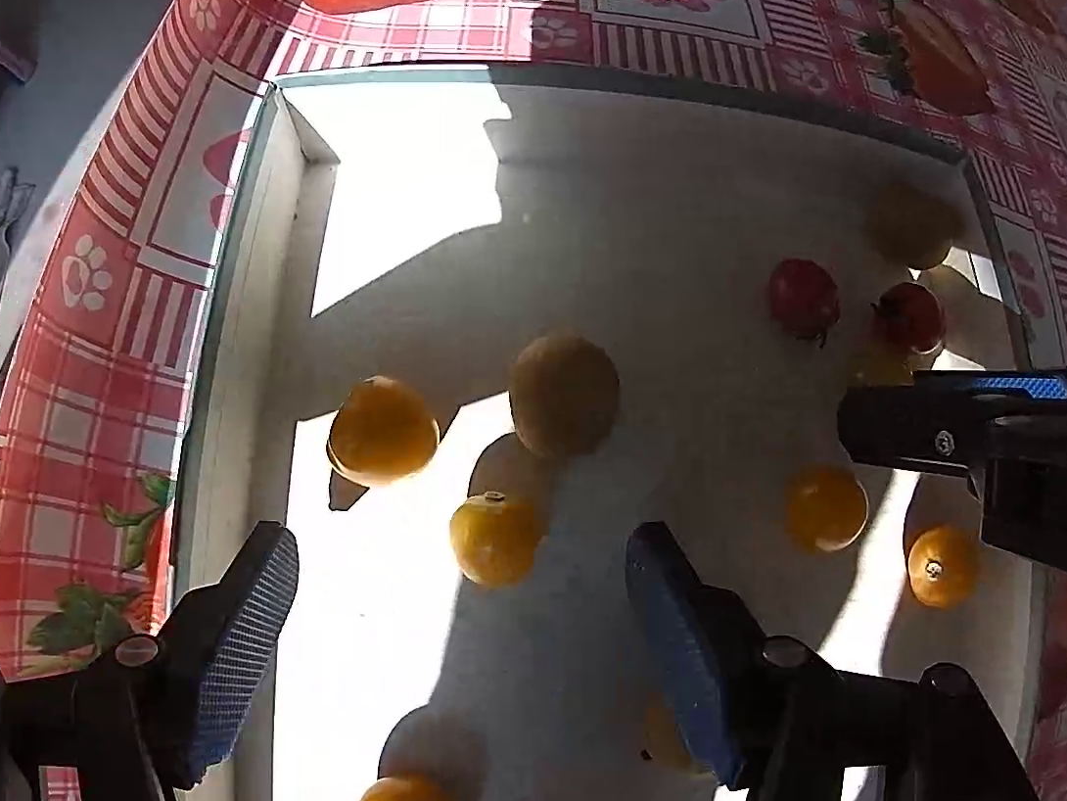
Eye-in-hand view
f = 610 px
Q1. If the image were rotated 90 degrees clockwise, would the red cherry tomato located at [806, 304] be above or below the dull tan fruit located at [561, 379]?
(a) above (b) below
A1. (b)

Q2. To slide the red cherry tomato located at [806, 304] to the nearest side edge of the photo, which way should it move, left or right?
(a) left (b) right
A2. (b)

